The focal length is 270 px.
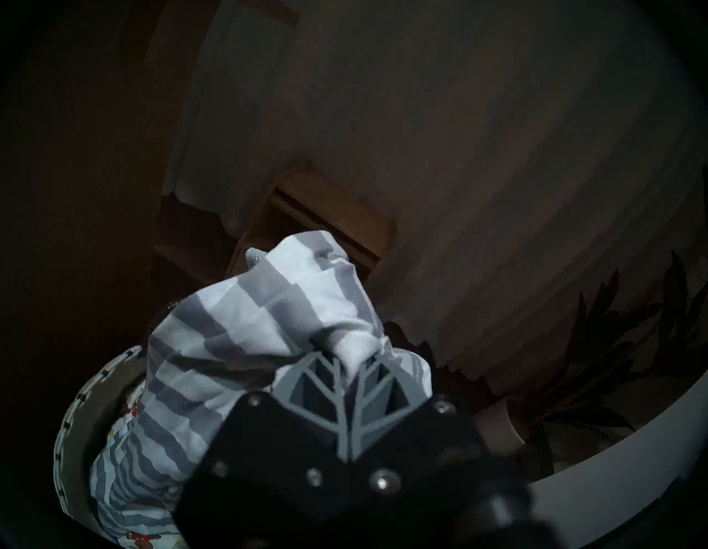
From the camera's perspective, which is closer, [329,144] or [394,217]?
[329,144]

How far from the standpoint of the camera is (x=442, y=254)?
98.5 cm

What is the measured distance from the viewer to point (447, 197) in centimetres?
91.3

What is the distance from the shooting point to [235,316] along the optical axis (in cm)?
11.2

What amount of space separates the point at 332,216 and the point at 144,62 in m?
0.64

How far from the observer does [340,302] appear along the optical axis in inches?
4.47

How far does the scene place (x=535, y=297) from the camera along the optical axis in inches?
37.80

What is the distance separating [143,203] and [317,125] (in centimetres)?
67.7

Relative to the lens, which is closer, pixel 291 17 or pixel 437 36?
pixel 291 17

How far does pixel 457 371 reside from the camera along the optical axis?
1245 mm

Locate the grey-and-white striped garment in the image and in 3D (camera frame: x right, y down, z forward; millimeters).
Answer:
(244, 336), at (-43, 26, 108)

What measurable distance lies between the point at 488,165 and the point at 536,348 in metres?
0.80

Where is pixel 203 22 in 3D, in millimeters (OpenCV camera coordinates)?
(-161, -275, 234)

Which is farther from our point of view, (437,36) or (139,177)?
(437,36)

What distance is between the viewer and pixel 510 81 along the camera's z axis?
68.7 centimetres

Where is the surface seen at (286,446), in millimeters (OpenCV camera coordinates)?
(-15, 42, 61)

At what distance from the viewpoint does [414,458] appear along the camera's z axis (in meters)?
0.06

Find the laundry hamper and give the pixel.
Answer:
(69, 417)

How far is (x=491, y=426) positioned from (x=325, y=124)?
3.979 ft
